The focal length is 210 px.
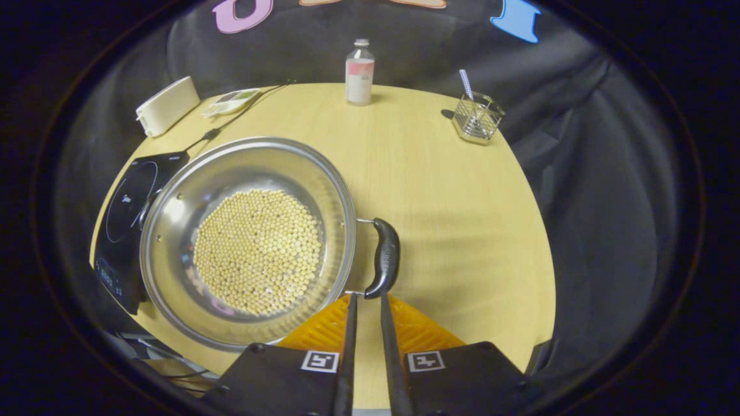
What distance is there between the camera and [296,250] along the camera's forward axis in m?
0.225

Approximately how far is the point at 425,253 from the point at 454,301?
79 mm

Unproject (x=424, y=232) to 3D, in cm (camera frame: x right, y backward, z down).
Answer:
(7.1, -26.1, 3.5)

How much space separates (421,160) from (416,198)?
9.4cm

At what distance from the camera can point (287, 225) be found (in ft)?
0.791

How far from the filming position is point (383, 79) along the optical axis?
524 millimetres

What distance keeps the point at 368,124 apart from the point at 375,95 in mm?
176

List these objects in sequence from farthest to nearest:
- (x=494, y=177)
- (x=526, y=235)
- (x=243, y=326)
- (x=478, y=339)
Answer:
(x=494, y=177), (x=526, y=235), (x=478, y=339), (x=243, y=326)

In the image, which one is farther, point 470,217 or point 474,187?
point 474,187

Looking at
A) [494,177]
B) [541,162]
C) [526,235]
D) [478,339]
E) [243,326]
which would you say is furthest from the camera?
[541,162]

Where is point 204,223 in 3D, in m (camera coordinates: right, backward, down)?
(-0.237, -0.226, 0.023)

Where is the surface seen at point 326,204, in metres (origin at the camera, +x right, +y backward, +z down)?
(-0.047, -0.222, -0.004)

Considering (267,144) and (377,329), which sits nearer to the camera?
(377,329)

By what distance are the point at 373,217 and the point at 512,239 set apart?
0.217m

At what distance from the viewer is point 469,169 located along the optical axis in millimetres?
340

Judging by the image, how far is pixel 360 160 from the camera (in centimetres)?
33.1

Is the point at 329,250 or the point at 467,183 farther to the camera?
the point at 467,183

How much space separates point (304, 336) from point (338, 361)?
3.0 cm

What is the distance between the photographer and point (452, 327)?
7.38 inches

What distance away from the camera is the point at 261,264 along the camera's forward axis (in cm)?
21.1

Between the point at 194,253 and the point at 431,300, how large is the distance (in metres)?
0.318

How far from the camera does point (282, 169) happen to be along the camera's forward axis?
9.65 inches

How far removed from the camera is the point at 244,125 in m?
0.384
